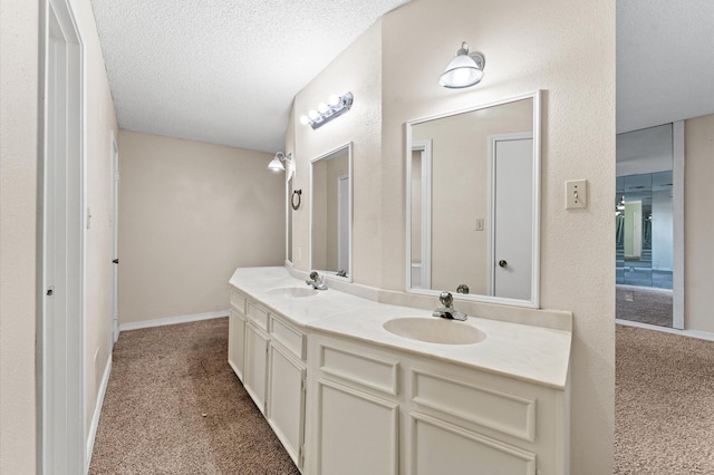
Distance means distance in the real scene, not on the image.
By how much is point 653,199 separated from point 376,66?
543cm

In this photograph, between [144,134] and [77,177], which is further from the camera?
[144,134]

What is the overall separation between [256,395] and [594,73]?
2.49 m

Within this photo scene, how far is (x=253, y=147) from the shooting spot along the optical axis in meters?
4.58

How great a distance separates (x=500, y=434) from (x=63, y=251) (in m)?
1.88

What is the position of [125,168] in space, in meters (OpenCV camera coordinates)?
(-2.86, -0.85, 3.79)

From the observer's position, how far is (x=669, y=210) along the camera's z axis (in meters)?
4.30

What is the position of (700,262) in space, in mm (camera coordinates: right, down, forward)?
(3980, 291, 3559)

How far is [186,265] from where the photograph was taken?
4.21 metres

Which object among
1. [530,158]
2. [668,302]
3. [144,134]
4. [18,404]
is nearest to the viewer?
[18,404]

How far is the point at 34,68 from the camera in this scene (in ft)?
2.66

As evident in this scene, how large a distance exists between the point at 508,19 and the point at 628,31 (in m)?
1.39

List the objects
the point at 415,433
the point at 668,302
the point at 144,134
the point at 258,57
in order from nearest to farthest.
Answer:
the point at 415,433 < the point at 258,57 < the point at 144,134 < the point at 668,302

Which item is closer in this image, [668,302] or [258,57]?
[258,57]

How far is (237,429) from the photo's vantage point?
1.90 m

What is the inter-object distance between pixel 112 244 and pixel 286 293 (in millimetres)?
1941

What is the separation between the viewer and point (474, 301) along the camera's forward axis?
5.04ft

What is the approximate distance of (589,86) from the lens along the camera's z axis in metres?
1.26

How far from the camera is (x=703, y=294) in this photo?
11.6ft

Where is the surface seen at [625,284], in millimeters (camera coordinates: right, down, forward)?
(4985, 881, 5699)

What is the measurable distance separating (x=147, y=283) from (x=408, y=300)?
372 centimetres

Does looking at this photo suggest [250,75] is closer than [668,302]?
Yes

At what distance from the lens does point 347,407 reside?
49.5 inches
